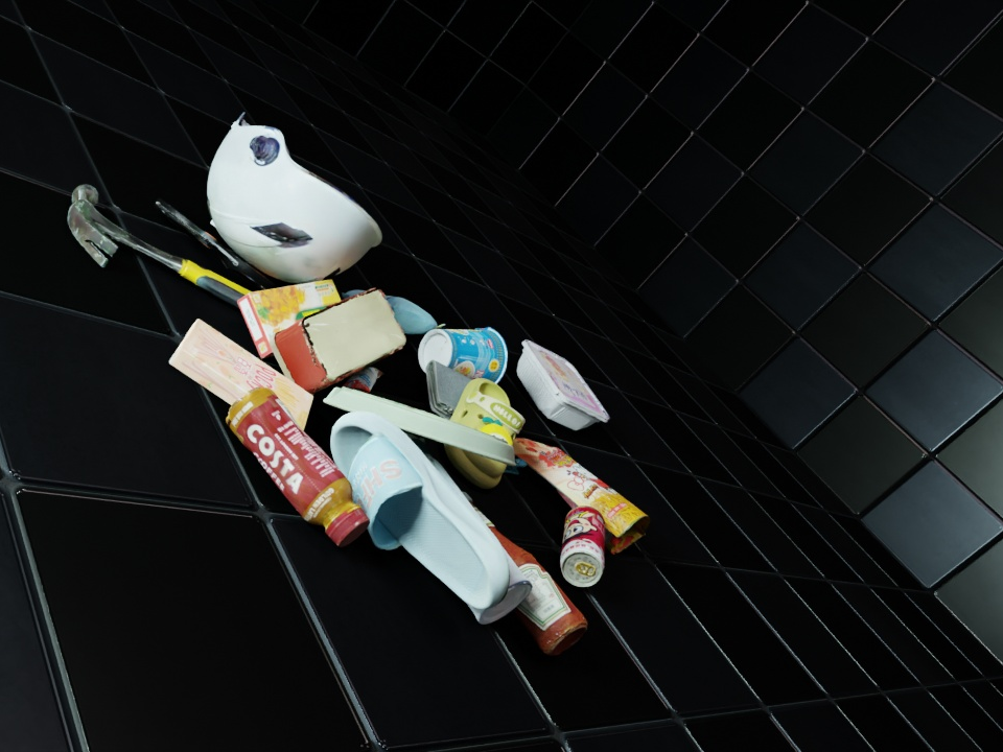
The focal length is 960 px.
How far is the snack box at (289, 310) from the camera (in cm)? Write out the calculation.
Opposite edges: (248, 330), (339, 292)
Actual span ~ 12.1 cm
Span in the image = sqrt((339 - 248)**2 + (330 - 292)**2) = 99 px
Distance = focal length * actual span / span in the image = 960 * 12.1 / 99 = 117.3 cm
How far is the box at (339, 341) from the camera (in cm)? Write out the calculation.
Opposite edges: (281, 368), (393, 312)
Actual span ~ 15.1 cm
Span in the image = sqrt((393 - 281)**2 + (368 - 312)**2) = 125 px
Distance = focal length * actual span / span in the image = 960 * 15.1 / 125 = 116.0 cm
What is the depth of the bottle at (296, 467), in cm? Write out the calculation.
Opposite edges: (242, 397), (357, 538)
Actual span ~ 17.8 cm
Span in the image = sqrt((357 - 242)**2 + (538 - 397)**2) = 182 px
Distance = focal length * actual span / span in the image = 960 * 17.8 / 182 = 93.9 cm
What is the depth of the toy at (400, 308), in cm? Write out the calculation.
Opposite edges: (352, 289), (426, 332)
Actual span ~ 12.9 cm
Span in the image = sqrt((426 - 352)**2 + (332 - 289)**2) = 86 px
Distance = focal length * actual span / span in the image = 960 * 12.9 / 86 = 144.0 cm
